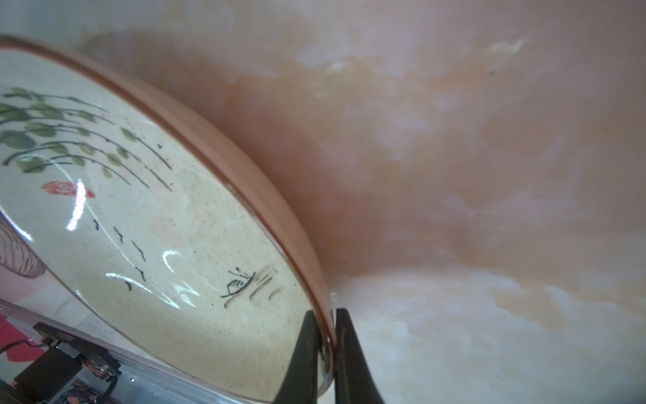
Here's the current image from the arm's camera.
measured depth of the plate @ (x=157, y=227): 12.2 cm.
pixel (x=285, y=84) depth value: 7.2 cm.
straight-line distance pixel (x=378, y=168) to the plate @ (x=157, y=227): 12.1 cm.
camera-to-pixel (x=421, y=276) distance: 9.4 cm.
